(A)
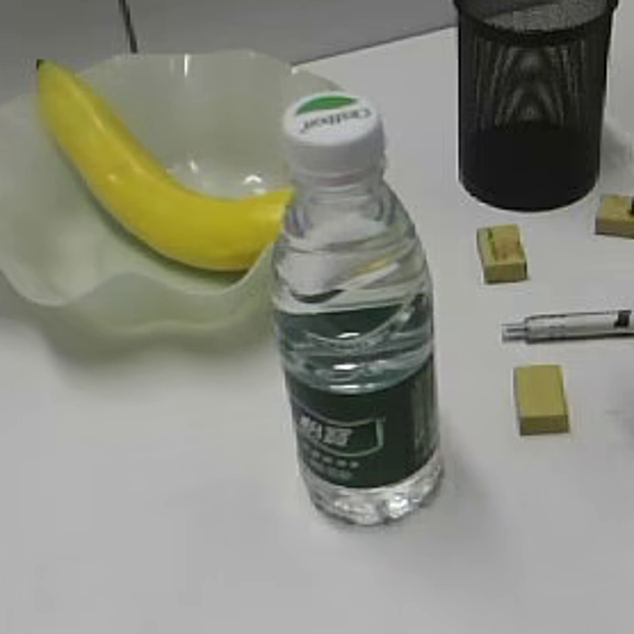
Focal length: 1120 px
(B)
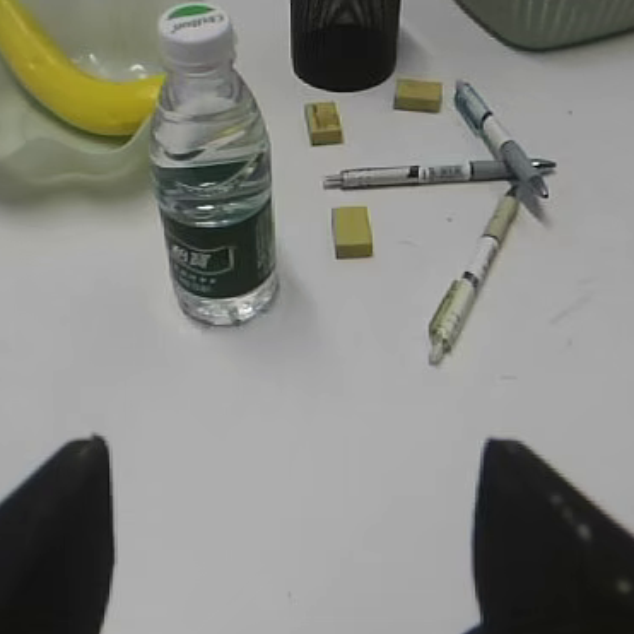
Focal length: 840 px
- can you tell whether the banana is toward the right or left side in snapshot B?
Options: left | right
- left
